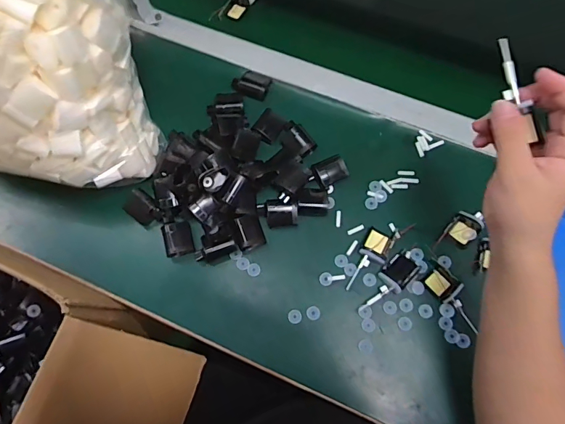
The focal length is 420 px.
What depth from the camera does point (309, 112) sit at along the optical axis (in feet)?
2.04

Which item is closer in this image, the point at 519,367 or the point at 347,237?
the point at 519,367

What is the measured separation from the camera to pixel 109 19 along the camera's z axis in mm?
444

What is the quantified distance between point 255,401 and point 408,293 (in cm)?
24.7

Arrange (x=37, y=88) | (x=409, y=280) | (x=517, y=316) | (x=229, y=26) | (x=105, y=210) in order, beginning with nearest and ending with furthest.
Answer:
(x=517, y=316)
(x=37, y=88)
(x=409, y=280)
(x=105, y=210)
(x=229, y=26)

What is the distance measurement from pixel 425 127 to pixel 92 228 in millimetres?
507

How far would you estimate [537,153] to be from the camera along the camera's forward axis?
360 millimetres

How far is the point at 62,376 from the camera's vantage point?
0.42 metres

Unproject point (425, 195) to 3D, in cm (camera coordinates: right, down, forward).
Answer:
(20.3, -2.3, 58.9)

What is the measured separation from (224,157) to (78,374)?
0.32 meters

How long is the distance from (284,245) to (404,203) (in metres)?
0.18

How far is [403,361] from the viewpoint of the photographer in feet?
1.69

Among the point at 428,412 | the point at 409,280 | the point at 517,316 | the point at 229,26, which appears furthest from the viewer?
the point at 229,26

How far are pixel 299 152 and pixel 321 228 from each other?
116 millimetres

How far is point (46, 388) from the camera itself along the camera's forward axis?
1.343ft

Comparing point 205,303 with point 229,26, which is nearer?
point 205,303

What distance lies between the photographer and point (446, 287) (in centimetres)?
53.7

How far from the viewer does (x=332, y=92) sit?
65.0 centimetres

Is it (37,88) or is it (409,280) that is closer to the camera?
(37,88)

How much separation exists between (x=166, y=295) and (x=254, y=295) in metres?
0.12

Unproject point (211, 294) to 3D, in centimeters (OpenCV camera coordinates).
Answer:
(-9.6, 11.1, 56.2)

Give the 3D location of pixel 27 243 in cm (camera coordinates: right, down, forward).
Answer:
(-35.7, 4.4, 58.2)

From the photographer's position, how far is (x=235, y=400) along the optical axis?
1.797ft
